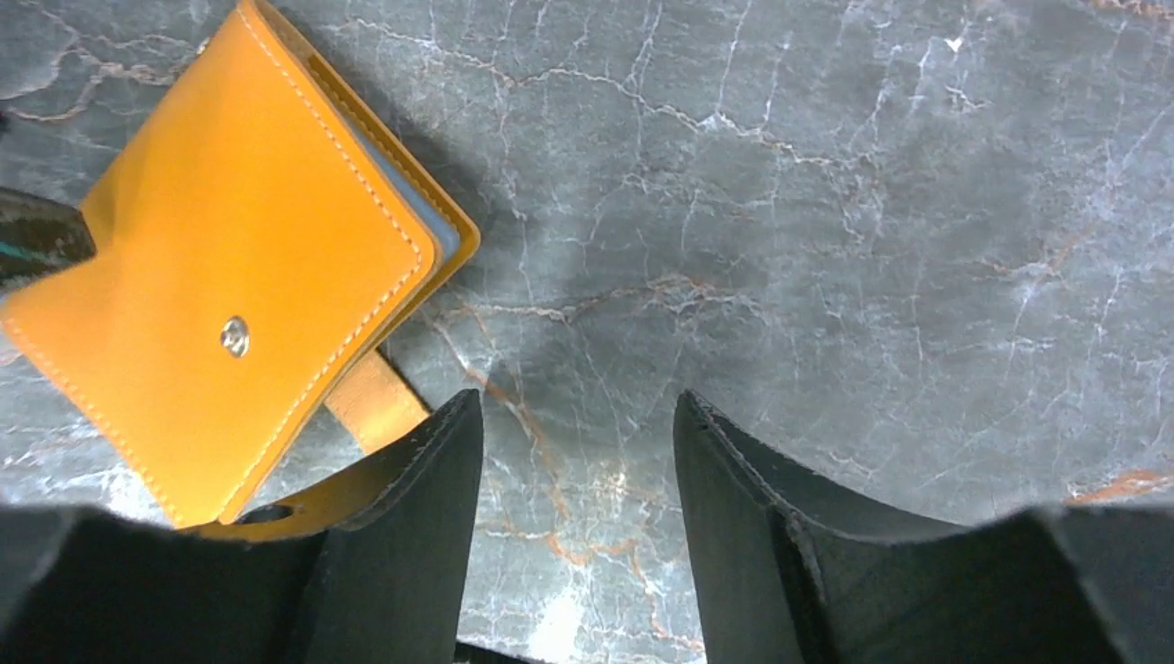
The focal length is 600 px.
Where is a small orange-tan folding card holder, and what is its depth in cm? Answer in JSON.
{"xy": [278, 228], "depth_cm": 12.1}
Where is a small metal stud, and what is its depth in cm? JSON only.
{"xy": [234, 335], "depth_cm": 12.8}
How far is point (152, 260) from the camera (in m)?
0.133
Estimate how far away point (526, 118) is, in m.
0.141
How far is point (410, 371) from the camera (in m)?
0.158
